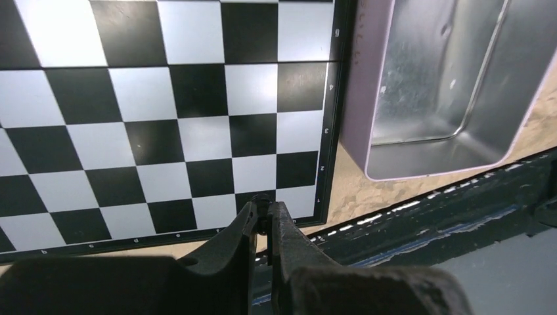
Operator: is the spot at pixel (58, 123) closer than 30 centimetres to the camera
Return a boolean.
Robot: True
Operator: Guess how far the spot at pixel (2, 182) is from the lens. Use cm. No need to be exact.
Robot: 17
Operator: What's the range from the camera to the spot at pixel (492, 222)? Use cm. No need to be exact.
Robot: 31
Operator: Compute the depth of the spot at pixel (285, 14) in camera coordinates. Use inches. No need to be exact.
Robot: 6
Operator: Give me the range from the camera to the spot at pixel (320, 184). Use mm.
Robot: 226
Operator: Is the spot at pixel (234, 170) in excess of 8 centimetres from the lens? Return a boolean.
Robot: True
